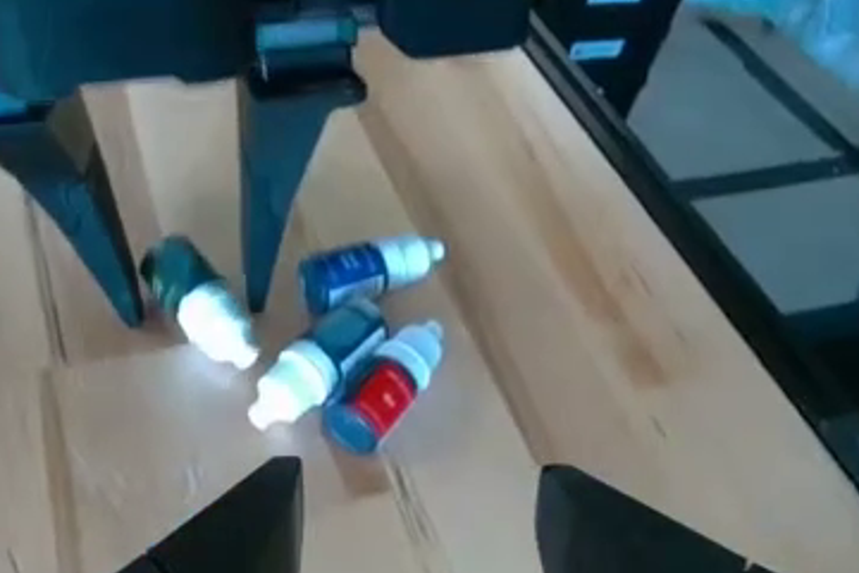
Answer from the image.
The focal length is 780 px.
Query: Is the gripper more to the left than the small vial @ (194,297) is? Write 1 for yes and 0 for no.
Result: 0
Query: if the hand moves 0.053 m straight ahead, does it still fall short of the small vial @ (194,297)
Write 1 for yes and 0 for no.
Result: 1
